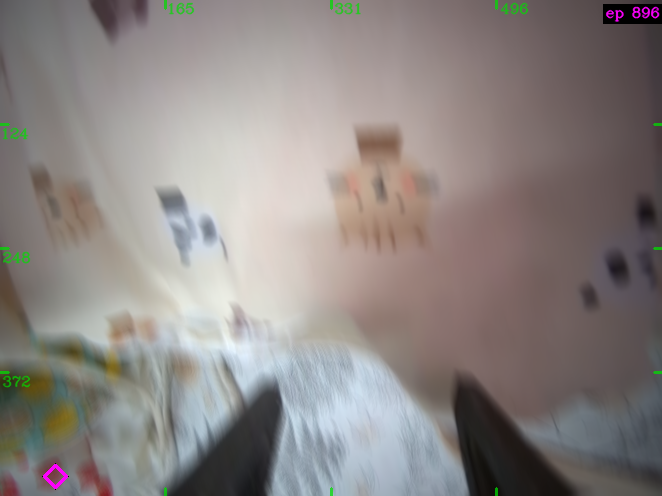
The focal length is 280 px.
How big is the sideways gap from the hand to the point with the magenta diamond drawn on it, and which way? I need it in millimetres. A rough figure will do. 279 millimetres left
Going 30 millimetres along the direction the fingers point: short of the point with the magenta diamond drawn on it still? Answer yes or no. yes
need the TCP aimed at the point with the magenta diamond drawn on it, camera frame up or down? down
